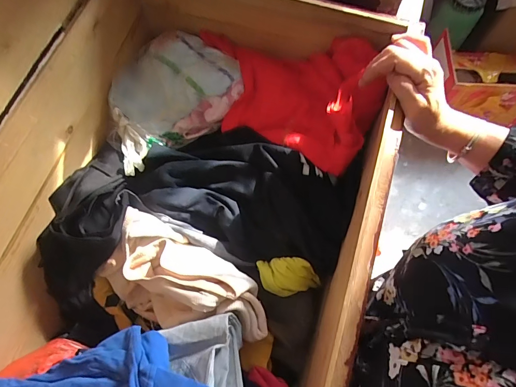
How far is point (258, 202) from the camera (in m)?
0.476
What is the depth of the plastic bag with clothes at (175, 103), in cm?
54.1
